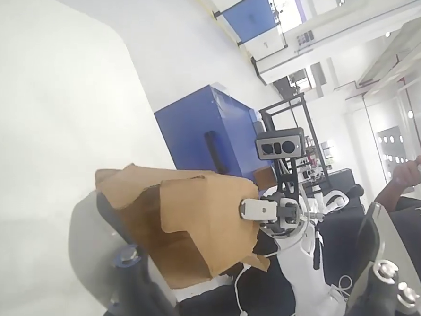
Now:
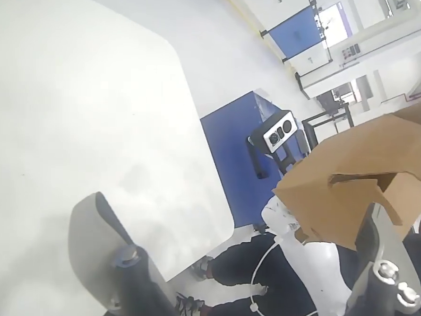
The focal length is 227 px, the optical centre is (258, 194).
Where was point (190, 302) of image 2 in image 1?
hidden
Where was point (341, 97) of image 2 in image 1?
[297, 83]
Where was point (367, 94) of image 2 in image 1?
[321, 81]
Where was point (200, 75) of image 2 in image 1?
[150, 59]
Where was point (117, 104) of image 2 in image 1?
[61, 105]
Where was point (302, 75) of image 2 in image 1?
[258, 60]
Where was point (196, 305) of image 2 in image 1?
hidden
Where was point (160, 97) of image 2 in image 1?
[109, 93]
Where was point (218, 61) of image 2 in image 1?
[169, 44]
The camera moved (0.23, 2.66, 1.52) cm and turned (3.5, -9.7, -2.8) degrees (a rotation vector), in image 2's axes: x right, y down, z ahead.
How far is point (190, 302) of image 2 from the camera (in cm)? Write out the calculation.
Match in image 1: hidden, so can't triangulate
Estimated depth: about 116.9 cm
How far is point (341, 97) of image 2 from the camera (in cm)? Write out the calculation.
Match in image 1: (297, 83)
Lens distortion: small
Without the rotation = (297, 83) rotated by (-3.5, 9.7, 2.8) degrees = (342, 98)
Shift in x = 342 - 341 = 1 px, too small to triangulate
Estimated depth: about 647.6 cm
